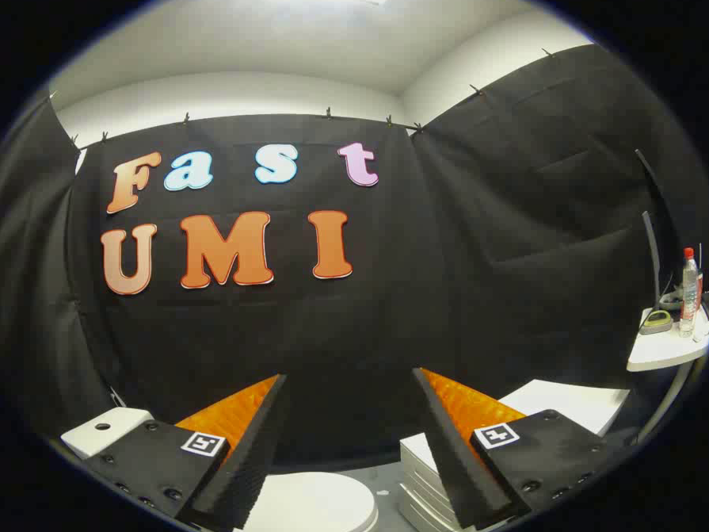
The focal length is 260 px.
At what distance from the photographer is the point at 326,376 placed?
41.13 inches

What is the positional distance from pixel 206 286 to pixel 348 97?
124.28 inches

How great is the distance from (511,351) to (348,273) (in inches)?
37.38

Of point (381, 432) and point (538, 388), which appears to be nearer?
point (538, 388)

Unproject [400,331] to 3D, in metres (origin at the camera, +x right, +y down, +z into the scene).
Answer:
(0.222, 0.357, 1.200)

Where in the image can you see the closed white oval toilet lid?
(309, 506)

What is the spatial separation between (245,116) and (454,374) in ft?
7.105

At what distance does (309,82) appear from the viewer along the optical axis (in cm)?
253.3

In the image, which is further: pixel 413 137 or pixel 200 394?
pixel 413 137

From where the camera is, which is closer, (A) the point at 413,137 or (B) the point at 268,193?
(B) the point at 268,193

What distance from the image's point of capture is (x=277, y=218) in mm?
1168

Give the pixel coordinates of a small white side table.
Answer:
(665, 355)

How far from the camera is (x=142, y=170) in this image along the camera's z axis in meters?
0.973

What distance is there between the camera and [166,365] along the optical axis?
0.849 meters

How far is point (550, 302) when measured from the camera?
0.945 m

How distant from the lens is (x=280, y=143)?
1.324 m

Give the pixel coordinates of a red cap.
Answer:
[688,254]

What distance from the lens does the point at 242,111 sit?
1453mm

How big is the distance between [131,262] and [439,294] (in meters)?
1.561

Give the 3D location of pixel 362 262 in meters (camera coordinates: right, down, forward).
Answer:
(0.038, -0.022, 1.253)
